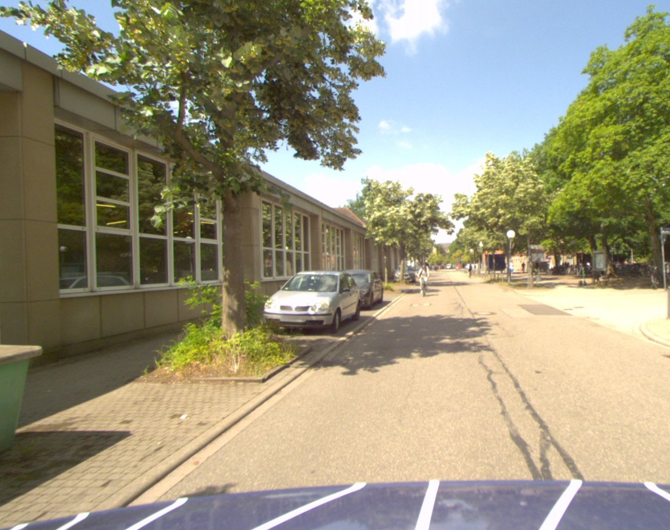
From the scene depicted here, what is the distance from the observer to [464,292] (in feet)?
76.7

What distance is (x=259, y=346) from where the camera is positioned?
22.5 ft

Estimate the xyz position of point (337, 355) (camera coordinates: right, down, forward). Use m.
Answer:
(0.17, 1.81, 8.67)

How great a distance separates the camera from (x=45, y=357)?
309 inches

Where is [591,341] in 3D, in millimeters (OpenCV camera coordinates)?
(5449, 1614, 7867)

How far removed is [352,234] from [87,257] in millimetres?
21279

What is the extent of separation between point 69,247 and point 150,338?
2658 millimetres

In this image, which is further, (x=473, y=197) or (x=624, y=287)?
(x=473, y=197)

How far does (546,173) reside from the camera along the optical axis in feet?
121

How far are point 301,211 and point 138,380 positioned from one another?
14367 millimetres

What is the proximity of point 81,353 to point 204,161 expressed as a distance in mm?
4682

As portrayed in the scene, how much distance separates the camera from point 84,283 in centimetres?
933

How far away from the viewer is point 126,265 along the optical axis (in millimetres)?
10361

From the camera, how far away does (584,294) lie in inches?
697

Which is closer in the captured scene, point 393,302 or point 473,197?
point 393,302

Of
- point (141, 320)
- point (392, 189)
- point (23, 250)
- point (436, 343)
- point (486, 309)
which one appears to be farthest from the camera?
point (392, 189)

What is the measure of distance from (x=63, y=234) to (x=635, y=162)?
64.2 feet

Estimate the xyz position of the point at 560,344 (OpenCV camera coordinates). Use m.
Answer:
(4.64, 1.63, 7.75)

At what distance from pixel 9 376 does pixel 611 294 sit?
19.4 metres

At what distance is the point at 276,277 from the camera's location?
1791 centimetres

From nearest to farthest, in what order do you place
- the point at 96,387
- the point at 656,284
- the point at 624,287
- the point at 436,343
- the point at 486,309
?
1. the point at 96,387
2. the point at 436,343
3. the point at 486,309
4. the point at 656,284
5. the point at 624,287

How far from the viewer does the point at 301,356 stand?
8.02 meters

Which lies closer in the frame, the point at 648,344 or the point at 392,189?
the point at 648,344
